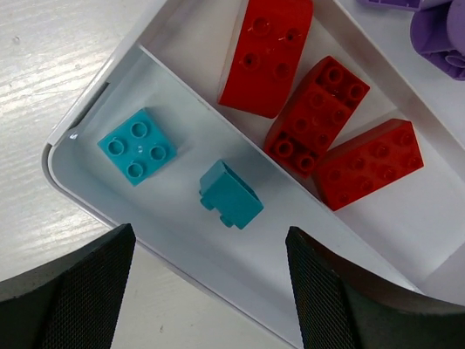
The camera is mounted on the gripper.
If the white tray seen at (418,225) were pushed to the right in the image, would it end up nearer the photo's centre?
Answer:
no
To centre the white tray seen at (418,225) in a zoomed-in view, which direction should the image itself be dragged, right or left?
Answer:
left
Pushing the small teal brick seen at (137,147) from its left side in the image, would it travel toward the edge or the middle of the photo?
Answer:
the middle
Should a planner that only sees the left half of the picture be able to grasp the small teal brick seen at (137,147)?
Answer:
yes
